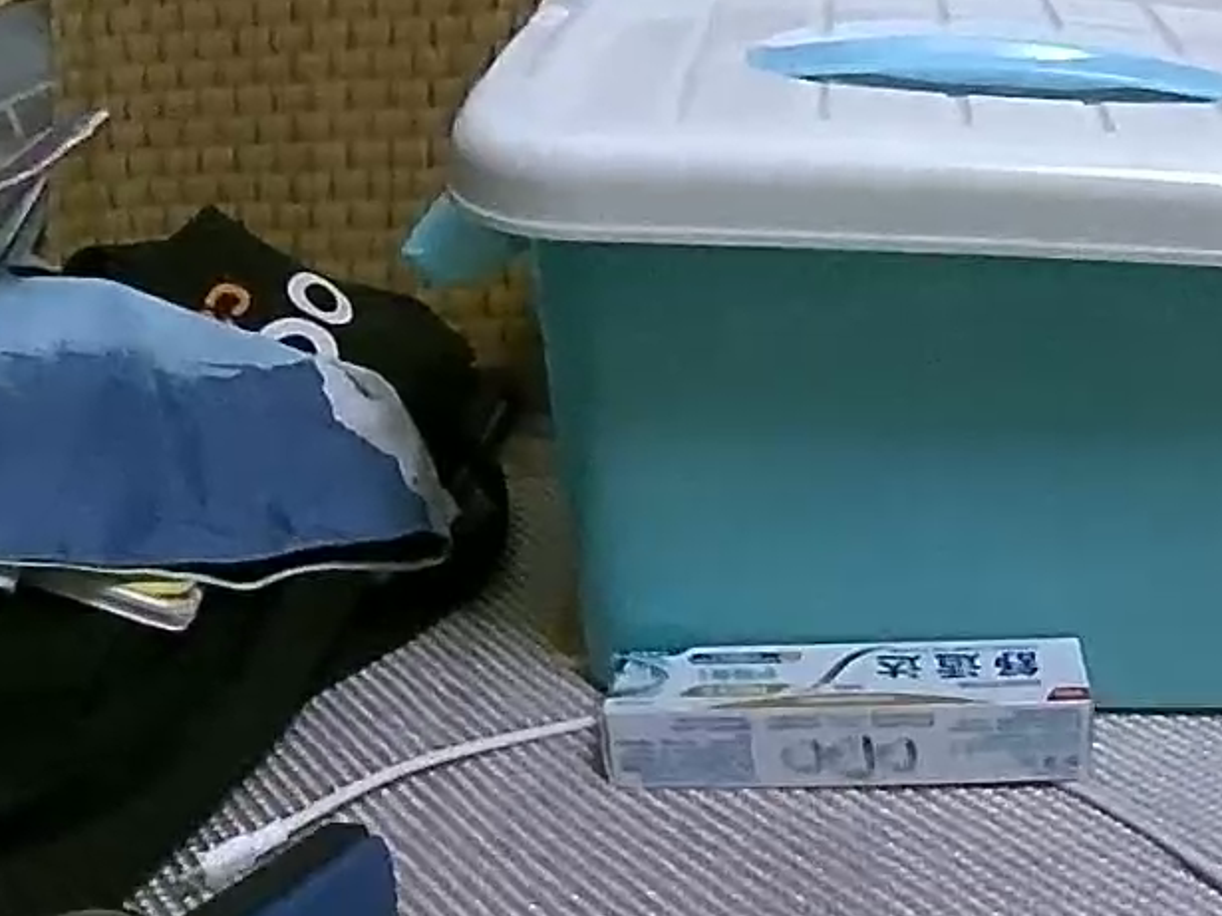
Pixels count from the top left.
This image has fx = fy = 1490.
> If a gripper is opened to exactly fit the toothpaste box at (847,716) and then used on the teal storage box at (986,463), would the opening be too narrow or too wide?
A. too wide
B. too narrow
B. too narrow
> With a single light equally far from each, which of the toothpaste box at (847,716) or the teal storage box at (986,463) would shade a bigger patch of the surface behind it?
A. the toothpaste box
B. the teal storage box
B. the teal storage box
> Rotate the picture 90 degrees clockwise: which edge, bottom or top, is the toothpaste box at (847,716) now closer to?
A. bottom
B. top
A. bottom
